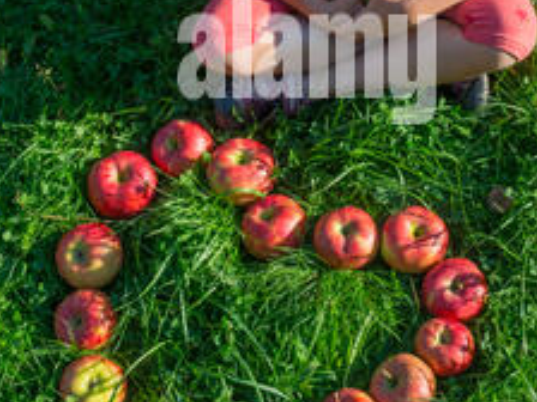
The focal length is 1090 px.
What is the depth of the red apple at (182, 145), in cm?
330.1
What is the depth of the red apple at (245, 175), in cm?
322.9
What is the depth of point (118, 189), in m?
3.244
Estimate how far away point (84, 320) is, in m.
3.094
